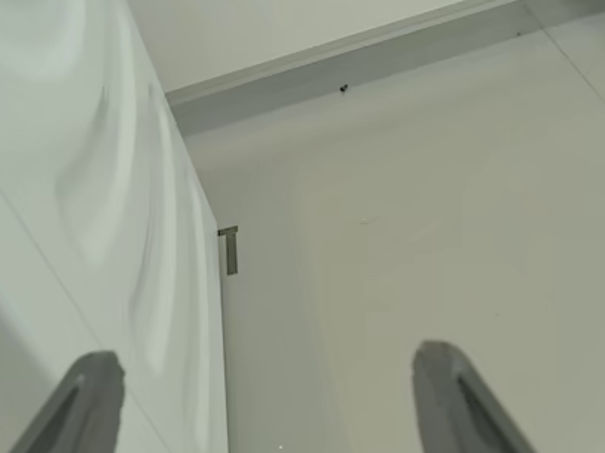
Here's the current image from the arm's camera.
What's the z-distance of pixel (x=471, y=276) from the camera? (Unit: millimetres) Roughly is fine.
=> 652 millimeters
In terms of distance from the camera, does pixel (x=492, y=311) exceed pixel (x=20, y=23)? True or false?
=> true
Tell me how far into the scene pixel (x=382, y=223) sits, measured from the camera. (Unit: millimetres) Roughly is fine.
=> 730 millimeters
